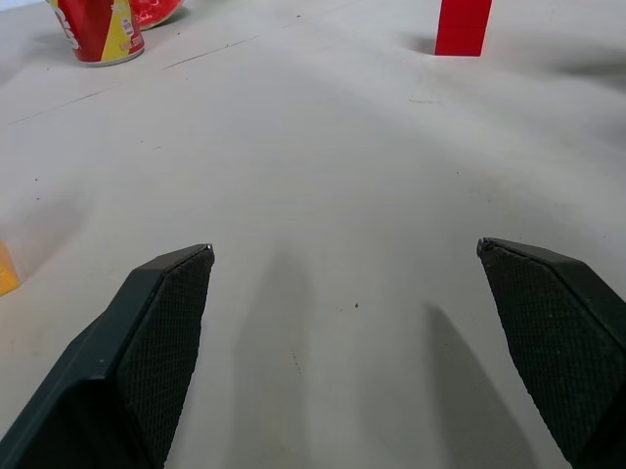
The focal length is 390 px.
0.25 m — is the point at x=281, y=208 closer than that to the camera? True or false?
True.
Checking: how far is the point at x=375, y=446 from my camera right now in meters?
Around 0.095 m.
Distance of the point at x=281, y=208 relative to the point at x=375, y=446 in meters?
Around 0.098 m.
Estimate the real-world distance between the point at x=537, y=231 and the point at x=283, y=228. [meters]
Around 0.097 m.
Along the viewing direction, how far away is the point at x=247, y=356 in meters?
Around 0.117 m.
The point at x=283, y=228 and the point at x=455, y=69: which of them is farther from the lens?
The point at x=455, y=69.
